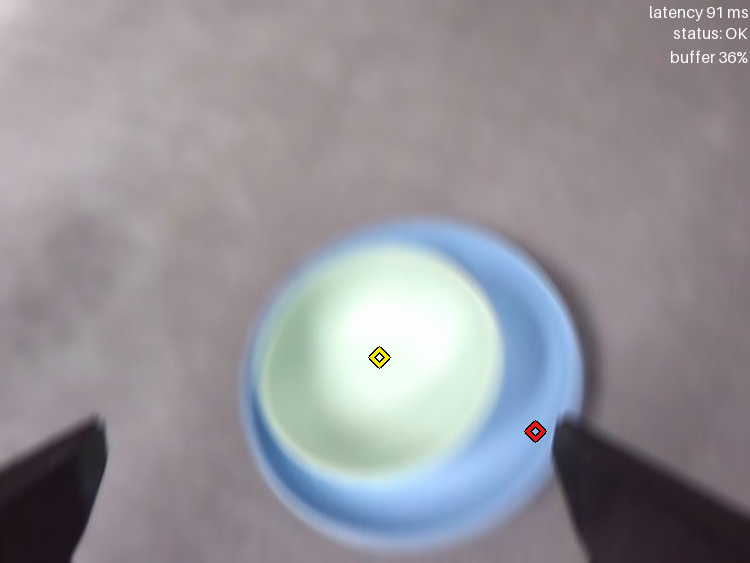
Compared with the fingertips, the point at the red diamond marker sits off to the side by 11.5 cm right.
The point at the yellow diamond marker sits 26.9 cm from the gripper's fingertips.
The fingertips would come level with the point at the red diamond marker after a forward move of 18.6 cm.
